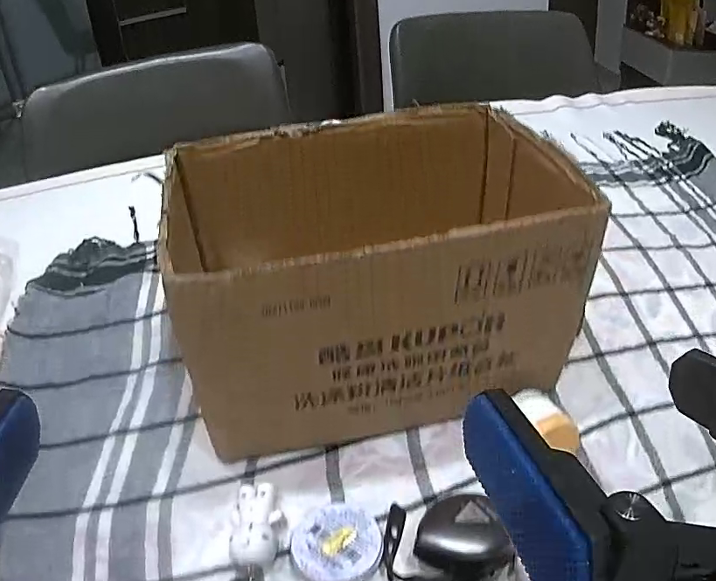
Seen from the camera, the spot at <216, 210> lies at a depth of 35.5 centimetres.
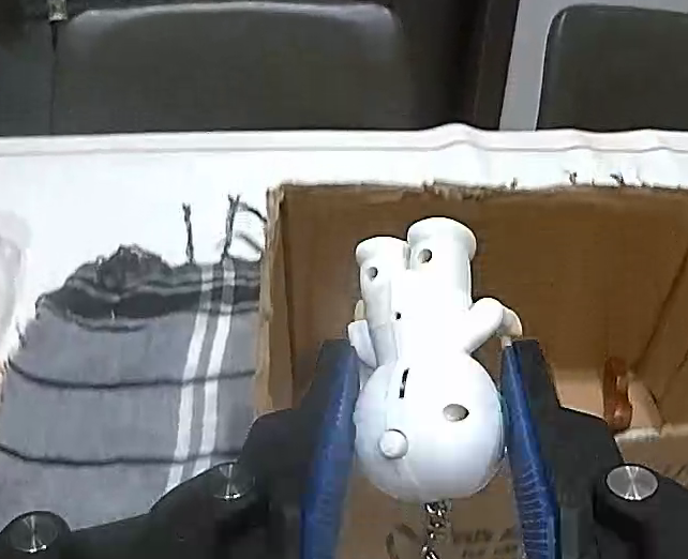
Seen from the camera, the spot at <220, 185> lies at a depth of 55.9 centimetres.
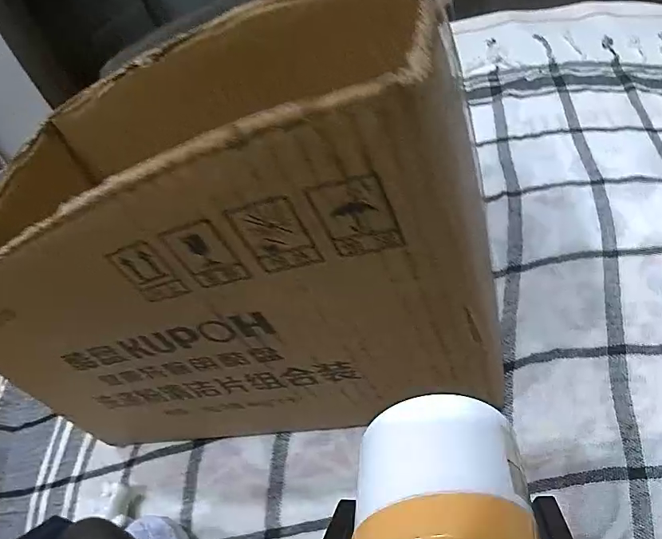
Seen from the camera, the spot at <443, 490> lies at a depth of 7.8 centimetres.
